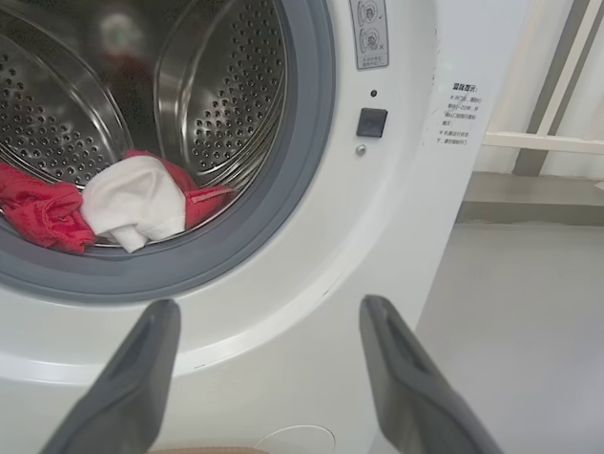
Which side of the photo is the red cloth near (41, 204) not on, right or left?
right
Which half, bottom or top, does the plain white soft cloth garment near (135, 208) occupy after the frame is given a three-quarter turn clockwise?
bottom
